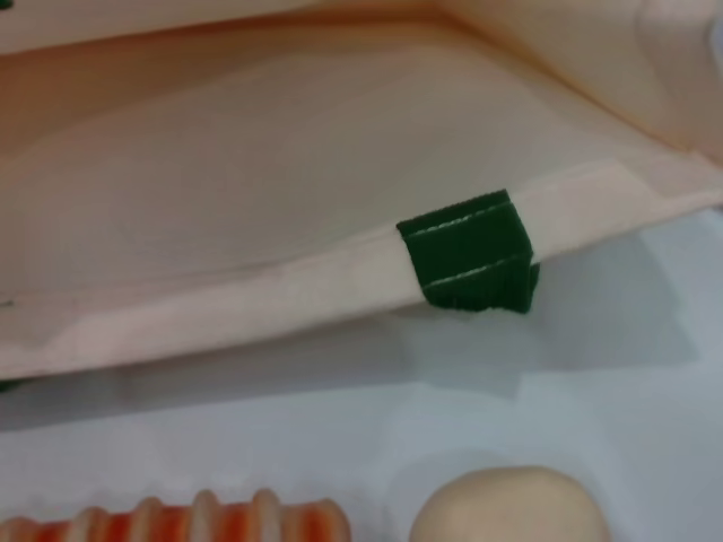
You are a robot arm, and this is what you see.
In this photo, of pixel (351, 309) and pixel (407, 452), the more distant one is pixel (407, 452).
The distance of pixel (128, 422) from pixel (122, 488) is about 21 mm.
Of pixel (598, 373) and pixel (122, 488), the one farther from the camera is pixel (598, 373).
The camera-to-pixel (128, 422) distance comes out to 215 mm.
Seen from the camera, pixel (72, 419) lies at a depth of 215 mm.
